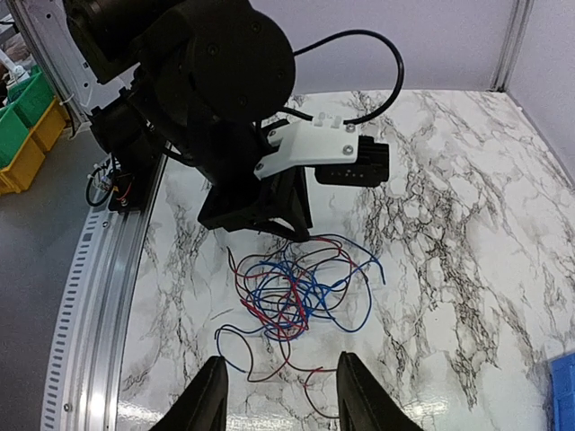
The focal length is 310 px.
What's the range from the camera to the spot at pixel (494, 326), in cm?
It's about 27.7 cm away.
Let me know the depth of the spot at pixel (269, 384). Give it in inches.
Close to 11.0 in.
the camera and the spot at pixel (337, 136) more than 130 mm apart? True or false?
True
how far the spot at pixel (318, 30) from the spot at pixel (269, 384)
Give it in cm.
About 58.5 cm apart.
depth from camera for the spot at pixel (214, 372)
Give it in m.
I'd say 0.082 m.
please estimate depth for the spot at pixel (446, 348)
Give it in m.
Estimated at 0.275 m.
